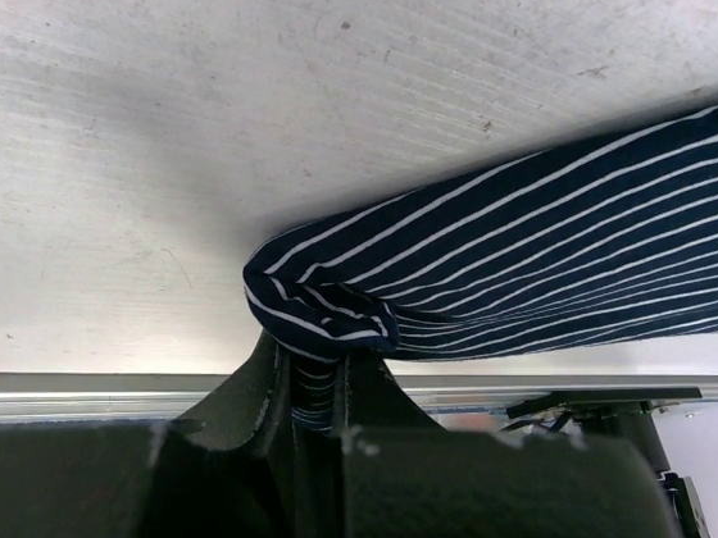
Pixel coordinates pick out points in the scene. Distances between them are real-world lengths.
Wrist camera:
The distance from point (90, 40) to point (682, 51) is 95 mm.
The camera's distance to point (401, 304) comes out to 132 mm.
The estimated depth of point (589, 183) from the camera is 104 mm.
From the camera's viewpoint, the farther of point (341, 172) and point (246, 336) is point (246, 336).
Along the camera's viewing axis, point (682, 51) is 87 mm out.
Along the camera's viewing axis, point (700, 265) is 130 mm out.
